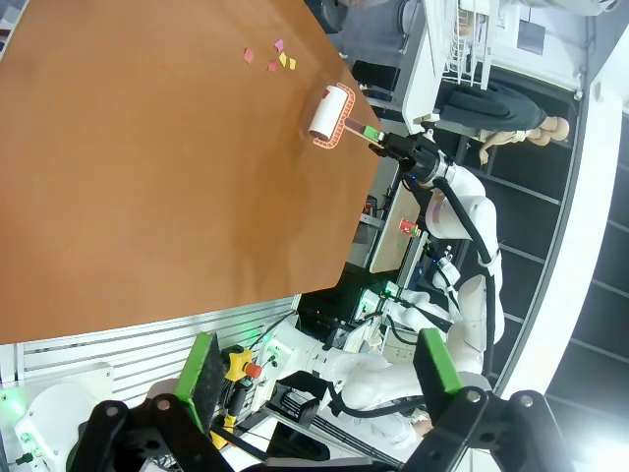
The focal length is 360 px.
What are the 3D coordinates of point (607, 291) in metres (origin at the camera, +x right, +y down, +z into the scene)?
(2.954, 0.505, 2.687)

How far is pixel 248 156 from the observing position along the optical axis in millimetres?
583

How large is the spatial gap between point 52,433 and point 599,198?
154.35 inches

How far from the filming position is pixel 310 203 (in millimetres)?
874

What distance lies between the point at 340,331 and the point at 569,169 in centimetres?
273.8

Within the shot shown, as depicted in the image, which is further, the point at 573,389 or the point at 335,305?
the point at 573,389

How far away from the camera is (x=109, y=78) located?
0.303 m

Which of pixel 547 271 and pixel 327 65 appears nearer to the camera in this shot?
pixel 327 65

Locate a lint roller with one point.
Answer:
(329, 112)

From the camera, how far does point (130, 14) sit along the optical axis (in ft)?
0.941

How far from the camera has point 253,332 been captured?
1018mm

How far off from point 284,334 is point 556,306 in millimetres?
2989

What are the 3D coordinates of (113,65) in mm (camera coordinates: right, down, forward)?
(-211, -184, 300)

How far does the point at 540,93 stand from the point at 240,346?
3793 millimetres

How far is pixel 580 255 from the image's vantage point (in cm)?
272.6

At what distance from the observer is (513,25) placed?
2187 mm

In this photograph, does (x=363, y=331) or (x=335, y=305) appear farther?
(x=363, y=331)

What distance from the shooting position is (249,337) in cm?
100.1

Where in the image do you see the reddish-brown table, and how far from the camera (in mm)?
[147, 186], 410 mm
